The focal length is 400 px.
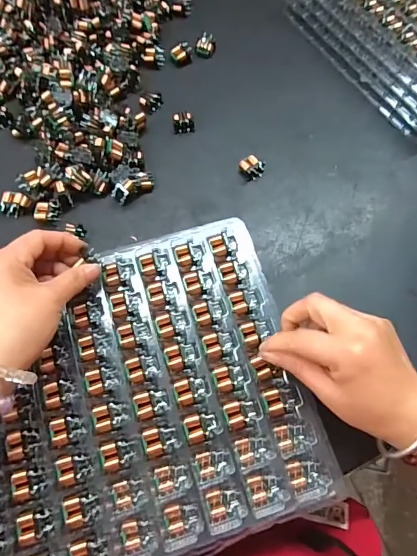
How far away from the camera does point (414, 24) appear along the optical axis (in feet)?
1.39

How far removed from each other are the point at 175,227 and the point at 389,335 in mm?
216

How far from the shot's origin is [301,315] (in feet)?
0.96

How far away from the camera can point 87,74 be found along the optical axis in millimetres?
438

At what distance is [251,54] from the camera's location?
475 mm

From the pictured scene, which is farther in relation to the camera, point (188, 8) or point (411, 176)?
point (188, 8)

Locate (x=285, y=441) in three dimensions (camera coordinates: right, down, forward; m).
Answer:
(0.060, 0.127, 0.310)

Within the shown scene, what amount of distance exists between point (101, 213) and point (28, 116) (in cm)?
13.4

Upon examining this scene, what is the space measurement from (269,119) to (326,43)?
131mm

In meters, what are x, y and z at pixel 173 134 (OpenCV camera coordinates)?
(-0.038, -0.154, 0.430)

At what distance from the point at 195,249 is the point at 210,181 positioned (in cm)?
9.6

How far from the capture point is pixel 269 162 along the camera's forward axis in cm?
42.2

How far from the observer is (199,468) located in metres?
0.30

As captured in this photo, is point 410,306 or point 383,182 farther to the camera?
point 383,182

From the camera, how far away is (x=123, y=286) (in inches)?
13.40

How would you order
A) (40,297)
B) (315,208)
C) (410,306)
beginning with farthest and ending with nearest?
(315,208) → (410,306) → (40,297)

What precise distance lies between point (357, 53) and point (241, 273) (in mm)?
303

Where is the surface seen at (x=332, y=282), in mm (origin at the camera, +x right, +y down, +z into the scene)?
(116, 4, 374)

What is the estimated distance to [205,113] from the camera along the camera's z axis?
44.2 cm

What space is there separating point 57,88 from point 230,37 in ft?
0.72

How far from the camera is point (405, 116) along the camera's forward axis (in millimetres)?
433

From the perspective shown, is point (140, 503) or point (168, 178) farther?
point (168, 178)

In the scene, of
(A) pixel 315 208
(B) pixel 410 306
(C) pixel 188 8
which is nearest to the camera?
(B) pixel 410 306
